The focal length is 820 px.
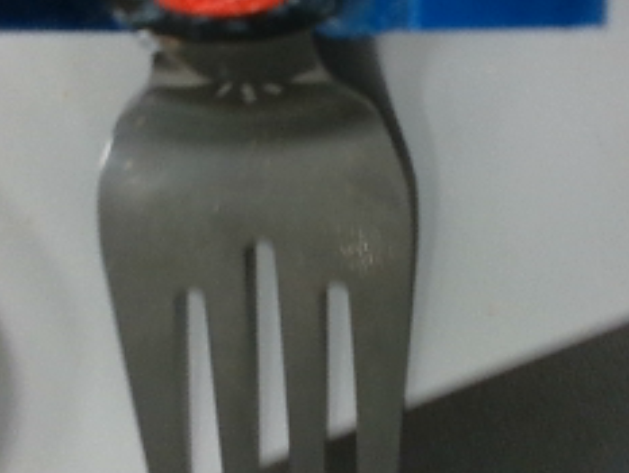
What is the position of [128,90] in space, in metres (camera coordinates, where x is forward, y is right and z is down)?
(0.102, -0.023, -0.018)

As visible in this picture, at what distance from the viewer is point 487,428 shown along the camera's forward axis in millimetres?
328

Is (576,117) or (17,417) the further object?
(17,417)

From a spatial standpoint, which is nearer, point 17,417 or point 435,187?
point 435,187

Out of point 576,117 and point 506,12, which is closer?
point 506,12

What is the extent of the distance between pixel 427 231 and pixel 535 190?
16mm

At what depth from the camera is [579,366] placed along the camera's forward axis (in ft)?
1.10

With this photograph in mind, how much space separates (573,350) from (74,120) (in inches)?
11.07

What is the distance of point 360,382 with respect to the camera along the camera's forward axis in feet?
0.42

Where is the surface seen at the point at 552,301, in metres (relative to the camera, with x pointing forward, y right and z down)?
(0.124, 0.036, 0.010)

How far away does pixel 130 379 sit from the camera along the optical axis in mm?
127

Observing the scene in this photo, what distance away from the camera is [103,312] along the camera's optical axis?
123 mm

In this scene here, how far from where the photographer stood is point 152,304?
118 mm

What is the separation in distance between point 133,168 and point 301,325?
0.137 ft

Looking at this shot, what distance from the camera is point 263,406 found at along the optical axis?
5.32 inches

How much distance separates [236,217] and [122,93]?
2.3cm

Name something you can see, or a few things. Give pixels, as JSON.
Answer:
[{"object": "metal fork", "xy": [271, 247]}]

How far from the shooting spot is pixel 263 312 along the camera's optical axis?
0.406 feet
